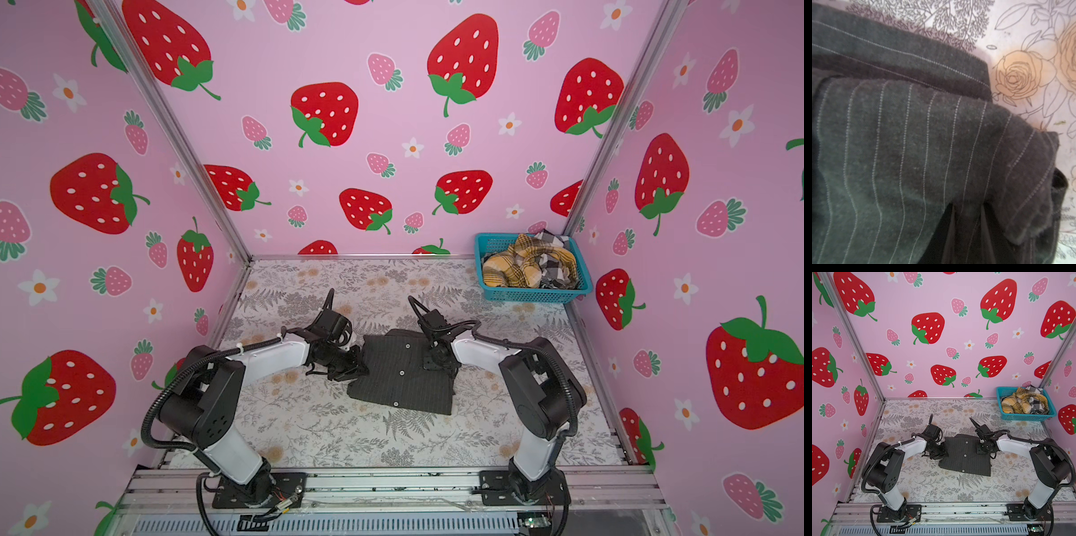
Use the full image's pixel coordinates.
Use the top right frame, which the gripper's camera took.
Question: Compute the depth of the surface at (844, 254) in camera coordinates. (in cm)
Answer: 10

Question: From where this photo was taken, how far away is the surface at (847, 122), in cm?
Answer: 8

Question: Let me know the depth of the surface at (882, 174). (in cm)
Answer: 9

